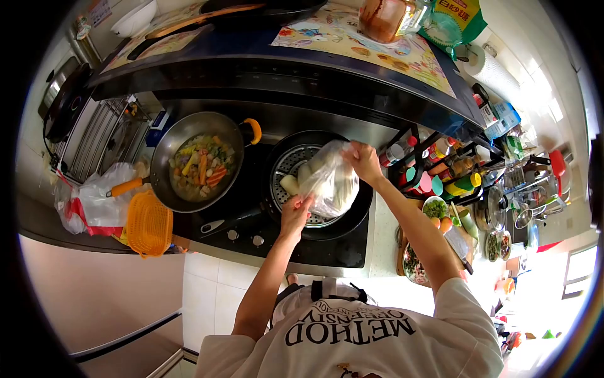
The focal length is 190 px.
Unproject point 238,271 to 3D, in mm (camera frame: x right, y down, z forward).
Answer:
(-554, 681, 1316)

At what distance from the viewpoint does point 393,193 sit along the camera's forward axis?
386 millimetres

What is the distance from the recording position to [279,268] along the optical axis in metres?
0.376

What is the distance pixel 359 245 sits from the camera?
672 mm

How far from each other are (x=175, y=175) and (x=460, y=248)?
48.51 inches

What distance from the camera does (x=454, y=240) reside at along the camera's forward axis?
687 mm

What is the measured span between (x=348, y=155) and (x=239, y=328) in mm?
455

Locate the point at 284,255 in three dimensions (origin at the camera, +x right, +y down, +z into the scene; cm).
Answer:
(-5.3, 15.0, 38.2)

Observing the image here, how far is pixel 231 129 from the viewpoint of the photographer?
57.6cm

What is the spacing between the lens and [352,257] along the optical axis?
652mm

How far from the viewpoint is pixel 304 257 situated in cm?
63.5

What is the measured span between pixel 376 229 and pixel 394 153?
29.4 cm

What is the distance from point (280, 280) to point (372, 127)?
2.442 ft

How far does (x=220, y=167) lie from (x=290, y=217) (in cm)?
33.0

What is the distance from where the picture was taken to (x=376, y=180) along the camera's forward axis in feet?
1.331

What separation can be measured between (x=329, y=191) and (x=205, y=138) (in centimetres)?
48.0

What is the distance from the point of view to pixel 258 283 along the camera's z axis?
349 millimetres

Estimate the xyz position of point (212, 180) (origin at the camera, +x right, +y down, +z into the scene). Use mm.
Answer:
(-312, -8, 564)
